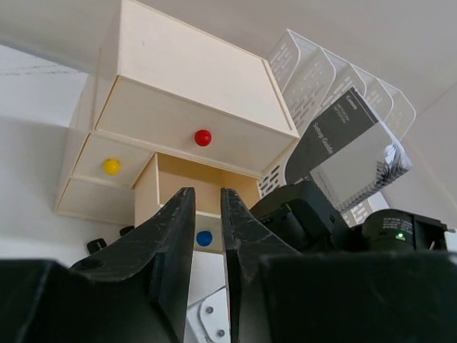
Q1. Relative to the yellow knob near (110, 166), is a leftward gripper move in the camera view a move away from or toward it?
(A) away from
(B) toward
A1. (B) toward

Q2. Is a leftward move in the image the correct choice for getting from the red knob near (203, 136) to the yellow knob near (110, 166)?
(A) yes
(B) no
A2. (A) yes

